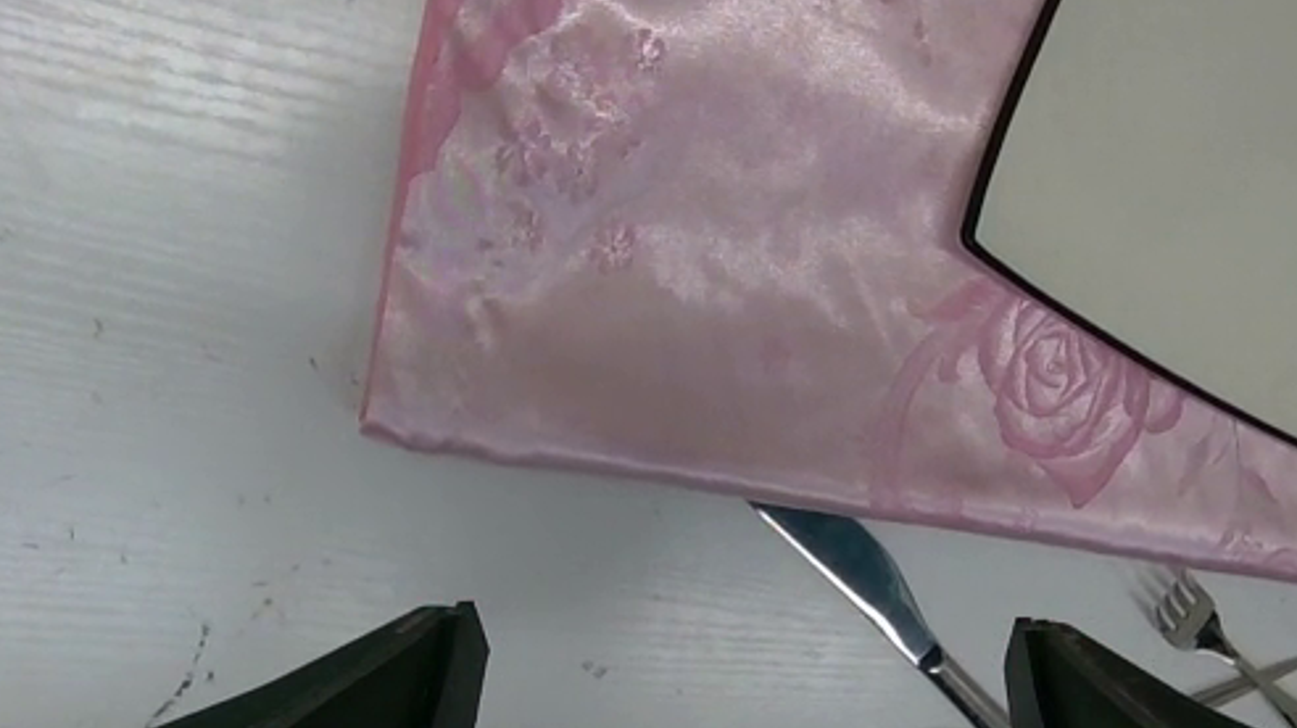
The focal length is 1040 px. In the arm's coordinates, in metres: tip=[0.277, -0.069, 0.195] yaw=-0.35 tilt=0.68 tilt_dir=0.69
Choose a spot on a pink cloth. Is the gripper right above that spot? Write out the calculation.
Pink cloth: at (707, 96)
Going straight down, the gripper lands at: (537, 407)
Gap right in the image ≈ 0.053 m
Gap up in the image ≈ 0.088 m
Image right, in the arm's axes = (cos(yaw), sin(yaw)) = (cos(-0.35), sin(-0.35)) = (0.939, -0.343)
Image up, in the arm's axes = (-sin(yaw), cos(yaw)) = (0.343, 0.939)
Move = gap right · image right + gap up · image up = 0.053 · (0.939, -0.343) + 0.088 · (0.343, 0.939) = (0.080, 0.064) m
Target = tip + move = (0.277, -0.069) + (0.080, 0.064) = (0.357, -0.005) m
Distance to move = √(0.080² + 0.064²) = 0.102 m
Lined up (within 0.02 m)? 0.102 ≥ 0.02, so no
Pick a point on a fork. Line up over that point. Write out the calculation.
Fork: at (1187, 618)
Going straight down, the gripper lands at: (537, 407)
Gap right in the image ≈ 0.268 m
Gap up in the image ≈ -0.111 m
Image right, in the arm's axes = (cos(yaw), sin(yaw)) = (cos(-0.35), sin(-0.35)) = (0.939, -0.343)
Image up, in the arm's axes = (-sin(yaw), cos(yaw)) = (0.343, 0.939)
Move = gap right · image right + gap up · image up = 0.268 · (0.939, -0.343) + (-0.111) · (0.343, 0.939) = (0.214, -0.196) m
Target = tip + move = (0.277, -0.069) + (0.214, -0.196) = (0.491, -0.265) m
Distance to move = √(0.214² + (-0.196)²) = 0.290 m
Lined up to begin with (within 0.02 m)? 0.290 ≥ 0.02, so no
